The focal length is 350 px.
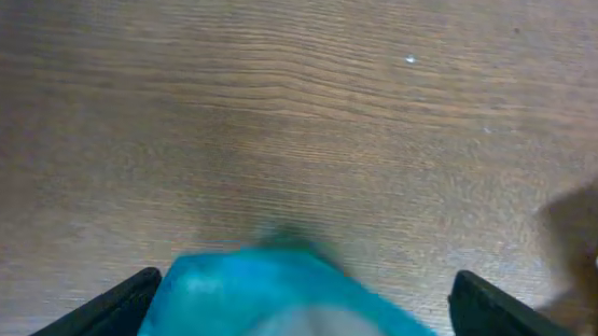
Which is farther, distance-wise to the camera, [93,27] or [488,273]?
[93,27]

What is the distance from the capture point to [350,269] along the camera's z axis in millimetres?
197

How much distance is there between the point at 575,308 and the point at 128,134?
27.6cm

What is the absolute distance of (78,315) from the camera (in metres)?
0.068

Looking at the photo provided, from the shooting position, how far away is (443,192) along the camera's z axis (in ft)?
0.668

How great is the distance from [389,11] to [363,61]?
0.040 m

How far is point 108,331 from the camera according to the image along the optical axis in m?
0.071

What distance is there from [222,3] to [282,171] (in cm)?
11.8

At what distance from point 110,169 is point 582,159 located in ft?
0.928

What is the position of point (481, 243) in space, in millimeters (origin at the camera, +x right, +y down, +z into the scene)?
(105, 44, 199)

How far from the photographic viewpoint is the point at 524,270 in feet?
0.643

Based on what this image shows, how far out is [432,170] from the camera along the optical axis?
0.206 m

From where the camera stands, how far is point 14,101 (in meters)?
0.214

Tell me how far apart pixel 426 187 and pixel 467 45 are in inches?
3.83

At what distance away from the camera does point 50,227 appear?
0.661 feet

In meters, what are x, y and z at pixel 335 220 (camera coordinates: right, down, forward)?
(0.021, 0.030, 0.201)

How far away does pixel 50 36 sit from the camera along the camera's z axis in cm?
22.2

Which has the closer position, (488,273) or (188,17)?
(488,273)

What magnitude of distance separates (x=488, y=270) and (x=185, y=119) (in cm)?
19.7

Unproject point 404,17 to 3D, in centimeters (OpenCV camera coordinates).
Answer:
(6.9, -9.8, 22.3)

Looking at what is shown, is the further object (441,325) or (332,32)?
(332,32)
